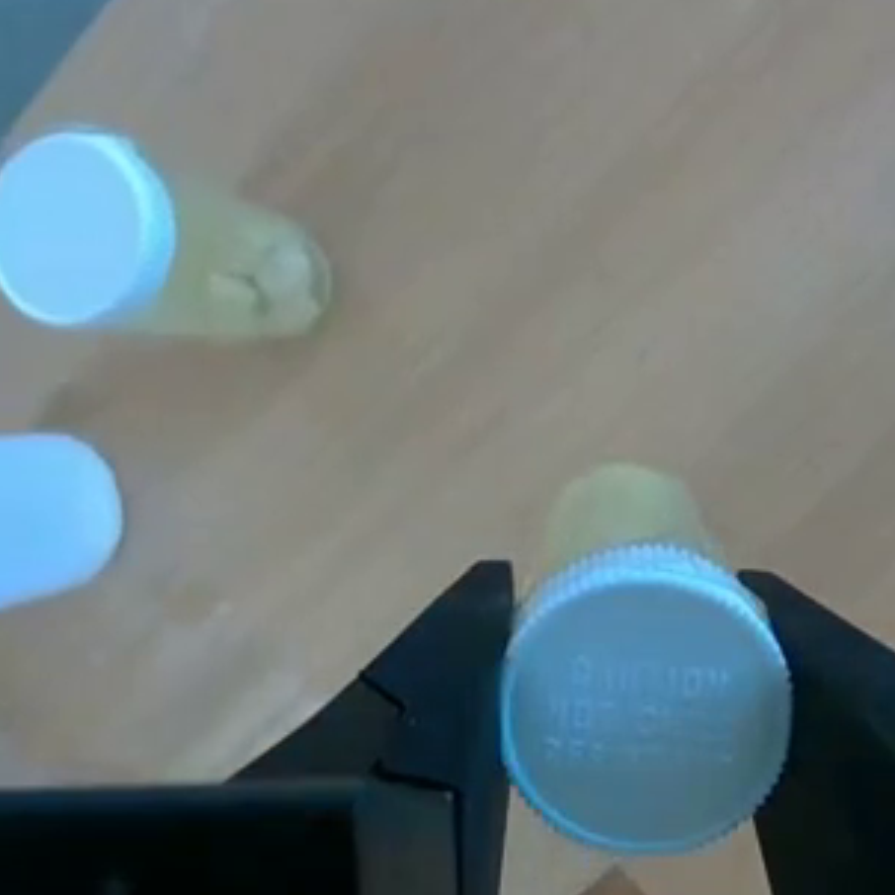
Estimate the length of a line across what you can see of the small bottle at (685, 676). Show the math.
Physical span ≈ 2.4 cm
Edges: (516, 627), (789, 707)
Apparent span = √((789 - 516)² + (707 - 627)²) = 284 px
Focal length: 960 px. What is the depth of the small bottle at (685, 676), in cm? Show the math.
Distance = focal length · physical span / apparent span = 960 · 2.4 / 284 = 8.1 cm
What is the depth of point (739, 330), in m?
0.17
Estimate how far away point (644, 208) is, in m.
0.17
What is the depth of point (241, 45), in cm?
18.6
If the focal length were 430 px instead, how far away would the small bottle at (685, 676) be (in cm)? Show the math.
Distance = focal length · physical span / apparent span = 430 · 2.4 / 284 = 3.6 cm
